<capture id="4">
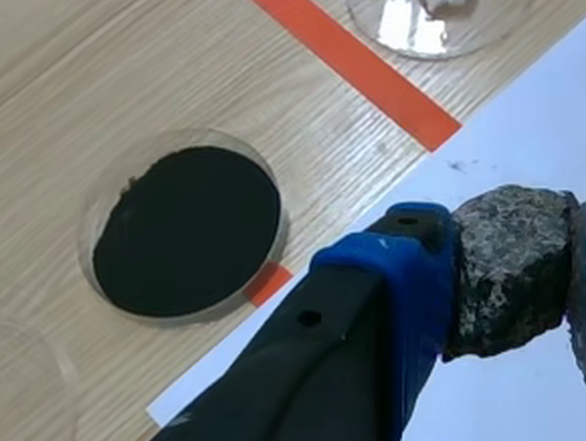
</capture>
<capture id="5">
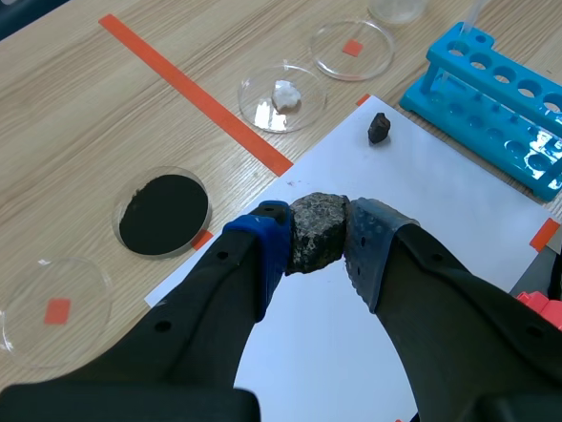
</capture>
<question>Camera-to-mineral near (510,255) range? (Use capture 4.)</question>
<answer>about 0.132 m</answer>
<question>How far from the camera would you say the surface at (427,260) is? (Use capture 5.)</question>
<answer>about 0.098 m</answer>
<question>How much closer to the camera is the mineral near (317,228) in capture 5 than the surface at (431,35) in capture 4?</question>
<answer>0.235 m</answer>
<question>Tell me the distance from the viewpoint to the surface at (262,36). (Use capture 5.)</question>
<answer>about 0.432 m</answer>
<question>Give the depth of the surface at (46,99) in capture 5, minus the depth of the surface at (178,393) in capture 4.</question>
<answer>0.087 m</answer>
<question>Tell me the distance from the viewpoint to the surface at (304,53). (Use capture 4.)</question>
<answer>about 0.381 m</answer>
